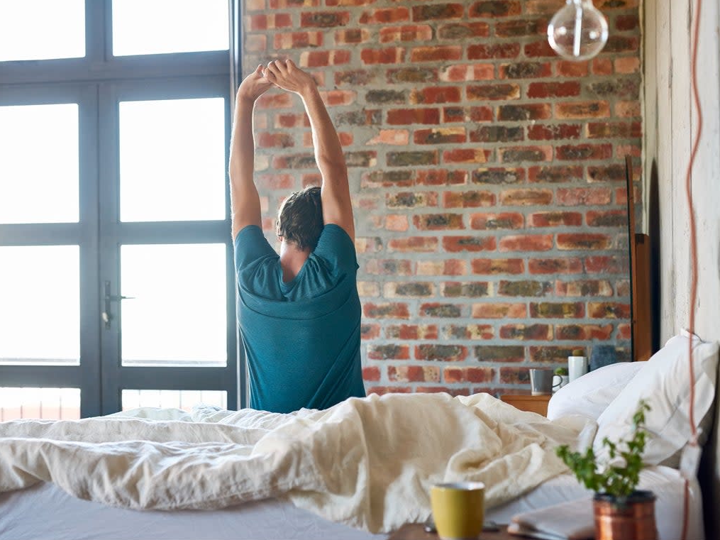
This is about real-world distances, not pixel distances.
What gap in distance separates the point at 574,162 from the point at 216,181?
167cm

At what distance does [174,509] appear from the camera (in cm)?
156

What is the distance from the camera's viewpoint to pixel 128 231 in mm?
4079

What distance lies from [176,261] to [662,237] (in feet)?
7.29

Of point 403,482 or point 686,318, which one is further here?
point 686,318

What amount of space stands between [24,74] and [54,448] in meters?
3.05

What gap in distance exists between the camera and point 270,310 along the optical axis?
2238 mm

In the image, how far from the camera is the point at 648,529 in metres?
1.19

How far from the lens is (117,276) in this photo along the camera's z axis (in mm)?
4086

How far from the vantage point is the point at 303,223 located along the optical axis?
2350 millimetres

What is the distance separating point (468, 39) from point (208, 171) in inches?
54.4

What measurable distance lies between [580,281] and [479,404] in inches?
64.4

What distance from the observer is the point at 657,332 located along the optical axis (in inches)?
127

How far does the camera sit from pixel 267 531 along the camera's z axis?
1.53m

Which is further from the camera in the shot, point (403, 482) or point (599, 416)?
point (599, 416)

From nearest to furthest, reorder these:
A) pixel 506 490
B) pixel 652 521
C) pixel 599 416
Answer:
pixel 652 521 → pixel 506 490 → pixel 599 416

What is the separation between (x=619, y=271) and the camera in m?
3.52

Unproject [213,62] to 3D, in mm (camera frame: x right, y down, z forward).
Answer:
(-692, -984, 4048)

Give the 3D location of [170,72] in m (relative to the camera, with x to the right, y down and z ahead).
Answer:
(-0.90, -0.94, 4.07)

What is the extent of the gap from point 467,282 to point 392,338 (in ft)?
1.31

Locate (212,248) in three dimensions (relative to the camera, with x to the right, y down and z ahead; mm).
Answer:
(-700, -101, 4055)

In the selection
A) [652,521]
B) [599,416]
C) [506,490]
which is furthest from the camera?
[599,416]

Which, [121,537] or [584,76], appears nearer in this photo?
[121,537]
